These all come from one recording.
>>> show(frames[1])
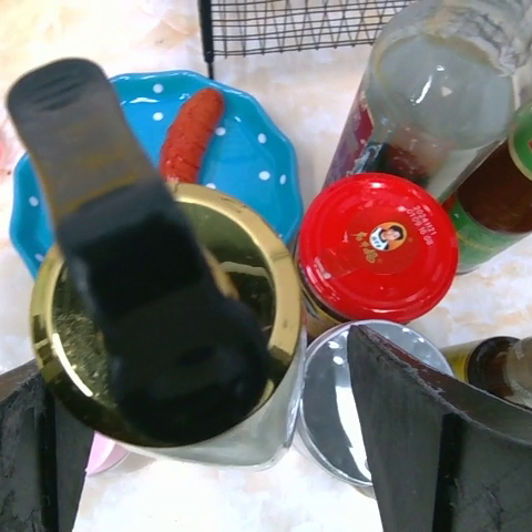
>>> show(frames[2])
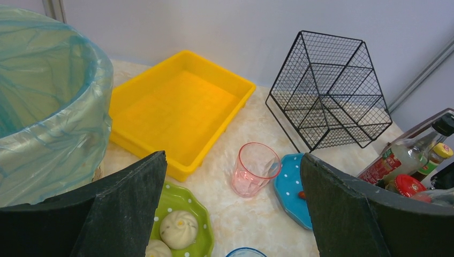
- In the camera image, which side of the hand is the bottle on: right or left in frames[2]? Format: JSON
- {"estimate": "right"}
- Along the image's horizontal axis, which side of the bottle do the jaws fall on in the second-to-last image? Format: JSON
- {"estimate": "left"}
